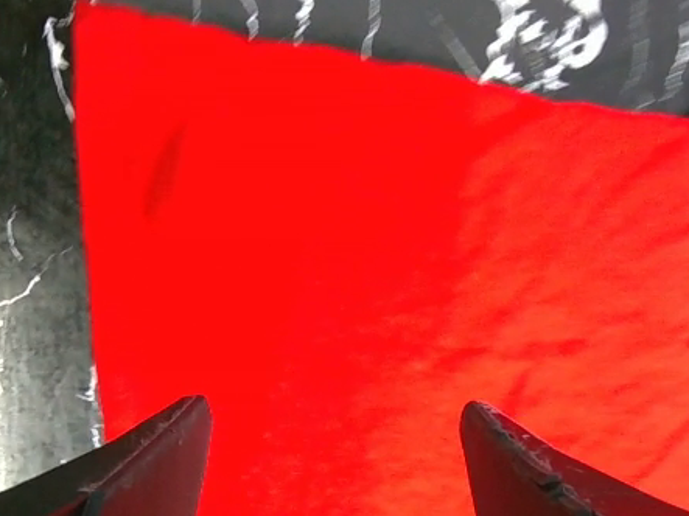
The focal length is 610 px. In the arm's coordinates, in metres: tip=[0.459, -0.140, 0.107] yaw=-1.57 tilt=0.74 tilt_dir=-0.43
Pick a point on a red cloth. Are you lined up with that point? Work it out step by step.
Red cloth: at (342, 247)
Spot straight below the gripper: (251, 338)
Error right in the picture: about 0.037 m
Error up in the picture: about 0.034 m
Picture right, in the arm's axes = (cos(yaw), sin(yaw)) = (cos(-1.57), sin(-1.57)) = (0.001, -1.000)
Picture up, in the arm's axes = (-sin(yaw), cos(yaw)) = (1.000, 0.001)
Move = error right * picture right + error up * picture up = 0.037 * (0.001, -1.000) + 0.034 * (1.000, 0.001) = (0.034, -0.037) m
New position = tip + move = (0.459, -0.140) + (0.034, -0.037) = (0.493, -0.177) m
Length of the move = sqrt(0.034^2 + (-0.037)^2) = 0.050 m
Lined up (within 0.02 m)? 0.050 >= 0.02, so no
